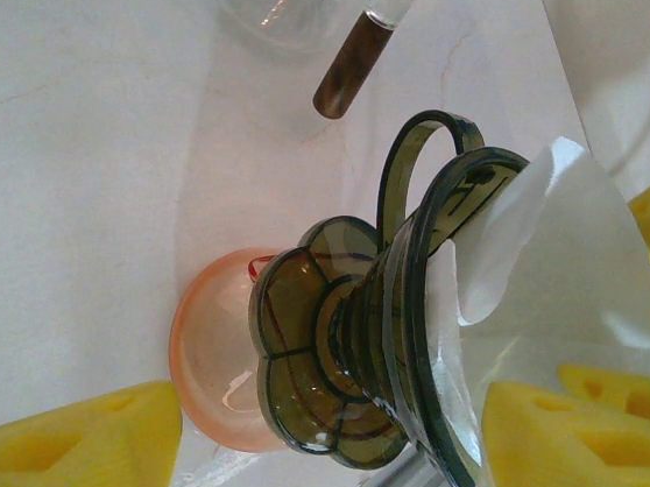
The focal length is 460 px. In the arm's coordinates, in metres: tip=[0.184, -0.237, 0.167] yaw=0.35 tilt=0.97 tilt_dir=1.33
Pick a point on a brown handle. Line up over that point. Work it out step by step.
Brown handle: pixel (367, 39)
Going straight down, the gripper lands at: (122, 390)
Gap right in the image: about 0.082 m
Gap up in the image: about 0.179 m
Image right, in the arm's axes = (cos(yaw), sin(yaw)) = (cos(0.35), sin(0.35)) = (0.939, 0.343)
Image up, in the arm's axes = (-sin(yaw), cos(yaw)) = (-0.343, 0.939)
Move = gap right * image right + gap up * image up = 0.082 * (0.939, 0.343) + 0.179 * (-0.343, 0.939) = (0.016, 0.196) m
Goal = tip + move = (0.184, -0.237) + (0.016, 0.196) = (0.200, -0.041) m
Length of the move = sqrt(0.016^2 + 0.196^2) = 0.197 m
Lined up already (within 0.02 m)? 0.197 >= 0.02, so no
